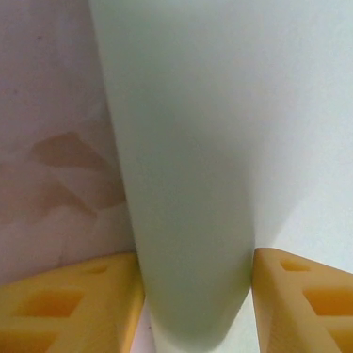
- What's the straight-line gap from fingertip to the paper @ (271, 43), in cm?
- 5.8cm.
